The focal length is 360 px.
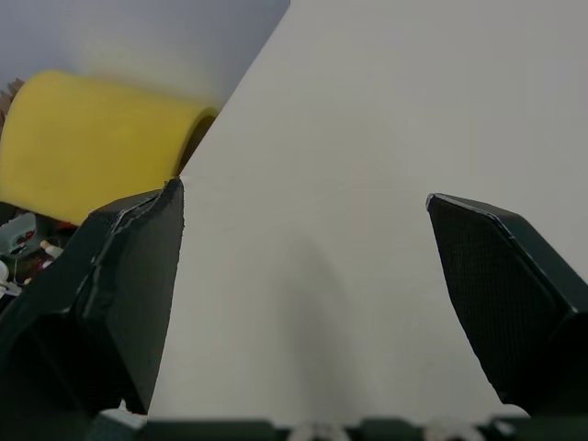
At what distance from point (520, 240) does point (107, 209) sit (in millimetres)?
78

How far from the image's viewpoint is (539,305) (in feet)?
0.192

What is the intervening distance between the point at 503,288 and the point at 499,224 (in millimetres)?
12

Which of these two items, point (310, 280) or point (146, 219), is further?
point (310, 280)

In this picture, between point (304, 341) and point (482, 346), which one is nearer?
point (482, 346)

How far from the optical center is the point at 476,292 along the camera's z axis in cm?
7.6

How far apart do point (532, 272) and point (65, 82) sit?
105.3cm

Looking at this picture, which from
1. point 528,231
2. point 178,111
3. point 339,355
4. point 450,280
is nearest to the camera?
point 528,231

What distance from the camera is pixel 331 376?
13.5 cm

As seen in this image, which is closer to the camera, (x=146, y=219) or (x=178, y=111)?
(x=146, y=219)

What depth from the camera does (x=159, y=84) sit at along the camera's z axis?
0.891 metres

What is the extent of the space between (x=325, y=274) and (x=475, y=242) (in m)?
0.098

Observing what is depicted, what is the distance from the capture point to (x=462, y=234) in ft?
0.267

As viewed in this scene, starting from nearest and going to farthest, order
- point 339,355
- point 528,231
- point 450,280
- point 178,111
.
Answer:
point 528,231
point 450,280
point 339,355
point 178,111

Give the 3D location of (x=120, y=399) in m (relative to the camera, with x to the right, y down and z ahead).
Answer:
(-0.030, 0.032, 0.063)

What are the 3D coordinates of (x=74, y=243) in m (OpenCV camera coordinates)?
(-0.037, 0.004, 0.061)

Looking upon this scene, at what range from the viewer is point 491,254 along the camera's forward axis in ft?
0.230

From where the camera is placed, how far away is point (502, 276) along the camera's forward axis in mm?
67

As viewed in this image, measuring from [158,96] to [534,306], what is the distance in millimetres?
920

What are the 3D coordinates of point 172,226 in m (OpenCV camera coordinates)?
(-0.028, 0.002, 0.084)

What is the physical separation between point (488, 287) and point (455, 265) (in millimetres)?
15

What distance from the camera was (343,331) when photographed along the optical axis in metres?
0.147

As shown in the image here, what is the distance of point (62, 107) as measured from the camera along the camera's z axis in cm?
83.9
